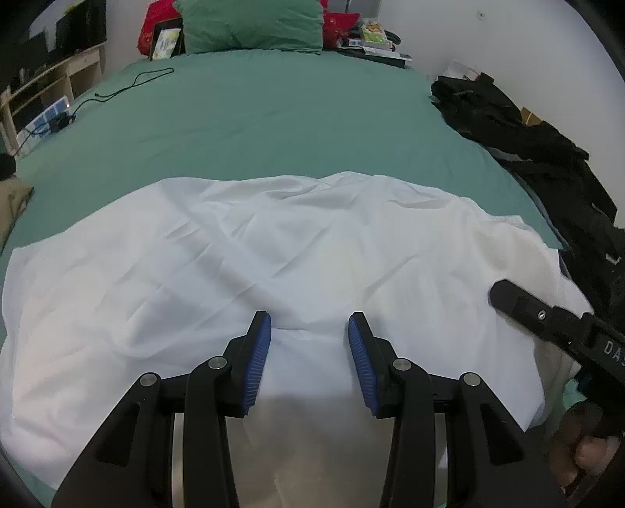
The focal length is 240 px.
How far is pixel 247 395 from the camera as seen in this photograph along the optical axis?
0.065m

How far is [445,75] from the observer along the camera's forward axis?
134.8 centimetres

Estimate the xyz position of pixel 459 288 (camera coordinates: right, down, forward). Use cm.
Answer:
(9.6, 2.1, 13.4)

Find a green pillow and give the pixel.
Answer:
[250,23]

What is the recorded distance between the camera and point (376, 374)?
0.071 meters

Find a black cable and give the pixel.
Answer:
(129, 86)

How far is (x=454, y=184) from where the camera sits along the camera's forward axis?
231mm

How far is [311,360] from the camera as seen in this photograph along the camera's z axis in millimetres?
103

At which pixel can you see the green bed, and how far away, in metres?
(254, 117), 0.258 metres

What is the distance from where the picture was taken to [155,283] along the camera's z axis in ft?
0.359

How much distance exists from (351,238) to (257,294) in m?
0.066

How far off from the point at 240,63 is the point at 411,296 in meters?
0.710

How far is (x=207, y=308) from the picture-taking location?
11.0 cm

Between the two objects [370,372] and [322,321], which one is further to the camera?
[322,321]

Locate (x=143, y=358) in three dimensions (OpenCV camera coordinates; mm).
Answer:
(-82, 50, 88)

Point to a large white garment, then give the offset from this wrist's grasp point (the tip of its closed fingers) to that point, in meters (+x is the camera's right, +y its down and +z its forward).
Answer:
(273, 254), offset (-0.021, -0.035, 0.003)

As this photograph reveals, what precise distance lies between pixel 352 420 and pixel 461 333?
80mm

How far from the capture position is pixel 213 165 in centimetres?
19.1

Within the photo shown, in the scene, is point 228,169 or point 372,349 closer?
point 372,349

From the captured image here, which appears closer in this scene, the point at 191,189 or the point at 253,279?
the point at 253,279

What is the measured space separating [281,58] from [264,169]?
2.186 ft
